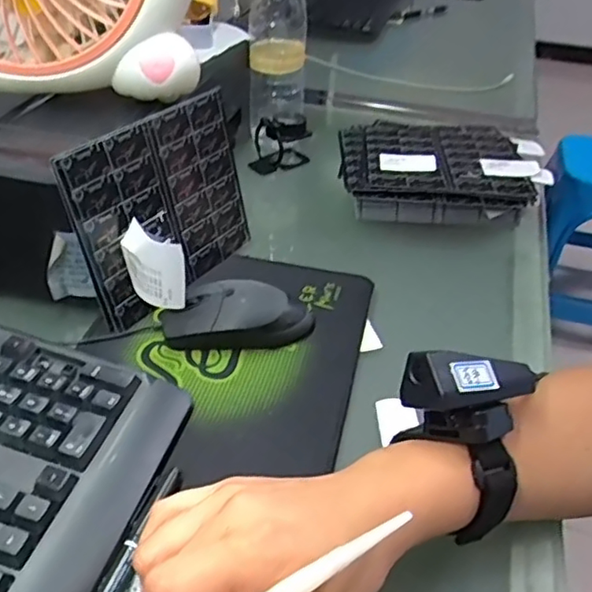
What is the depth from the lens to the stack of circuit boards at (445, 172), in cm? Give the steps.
Edge pixels: (338, 168), (551, 180)
Real span parallel to the image plane ≈ 23.8 cm
Span in the image = √((551 − 338)² + (180 − 168)²) = 213 px
Focal length ≈ 610 px
Distance = focal length × real span ÷ span in the image = 610 × 23.8 ÷ 213 = 68.2 cm
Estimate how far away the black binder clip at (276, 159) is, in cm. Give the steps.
Edge pixels: (254, 135), (311, 135)
Real span parallel to the image plane ≈ 6.8 cm
Span in the image = 311 − 254 = 57 px
Distance = focal length × real span ÷ span in the image = 610 × 6.8 ÷ 57 = 72.8 cm
